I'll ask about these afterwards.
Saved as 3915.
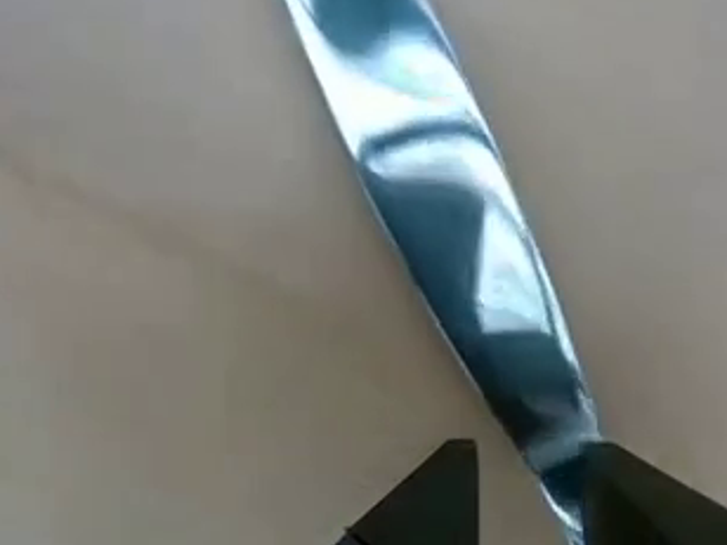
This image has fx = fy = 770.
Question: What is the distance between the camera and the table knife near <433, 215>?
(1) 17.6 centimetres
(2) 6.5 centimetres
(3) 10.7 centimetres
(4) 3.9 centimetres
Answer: (3)

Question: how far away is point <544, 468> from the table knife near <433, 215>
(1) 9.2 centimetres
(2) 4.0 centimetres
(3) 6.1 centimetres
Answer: (2)

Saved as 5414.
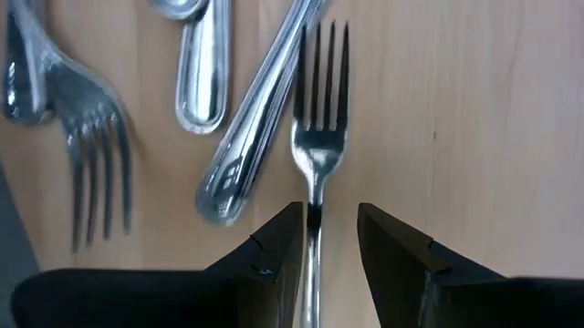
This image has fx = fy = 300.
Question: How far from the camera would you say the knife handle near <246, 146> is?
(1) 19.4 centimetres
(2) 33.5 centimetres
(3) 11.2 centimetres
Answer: (3)

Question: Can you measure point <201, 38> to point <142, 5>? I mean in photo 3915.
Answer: 0.9 centimetres.

